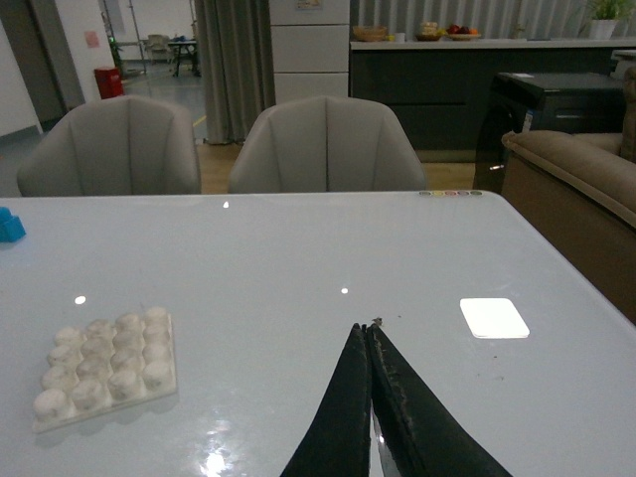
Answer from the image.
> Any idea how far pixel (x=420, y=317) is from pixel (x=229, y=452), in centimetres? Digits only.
28.3
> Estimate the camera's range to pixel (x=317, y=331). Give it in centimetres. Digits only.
49.2
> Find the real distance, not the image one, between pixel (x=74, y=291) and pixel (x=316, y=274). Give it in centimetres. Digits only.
35.3
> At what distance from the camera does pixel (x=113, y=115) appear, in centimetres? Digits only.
99.7
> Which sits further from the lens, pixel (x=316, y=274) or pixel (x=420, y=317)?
pixel (x=316, y=274)
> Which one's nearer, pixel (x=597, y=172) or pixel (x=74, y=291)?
pixel (x=74, y=291)
